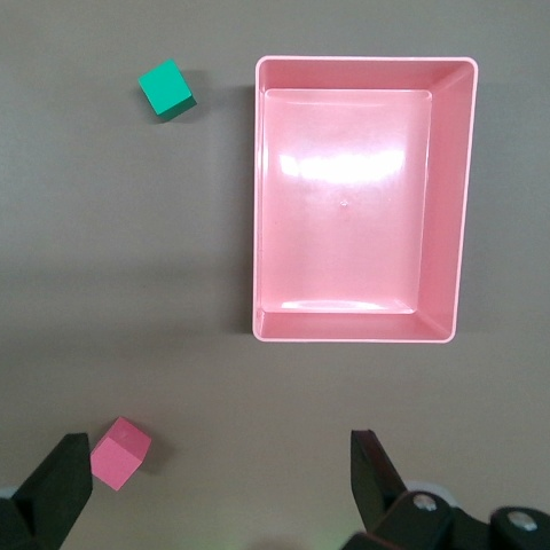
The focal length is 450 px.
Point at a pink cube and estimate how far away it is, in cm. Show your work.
Position in the image: (116, 457)
Endpoints: (101, 440), (137, 467)
Size in the image = √((137 − 101)² + (467 − 440)²) = 45 px
Real size ≈ 6.1 cm
Depth = focal length × real size / size in the image = 450 × 6.1 / 45 = 61.0 cm
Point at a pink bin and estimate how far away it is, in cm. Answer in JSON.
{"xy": [363, 138], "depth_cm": 58.3}
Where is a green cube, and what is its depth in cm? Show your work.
Position in the image: (167, 91)
Endpoints: (149, 101), (185, 81)
Size in the image = √((185 − 149)² + (101 − 81)²) = 41 px
Real size ≈ 5.0 cm
Depth = focal length × real size / size in the image = 450 × 5.0 / 41 = 54.9 cm
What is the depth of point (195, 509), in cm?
68.6
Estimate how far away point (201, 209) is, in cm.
60.5
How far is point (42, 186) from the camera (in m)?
0.603
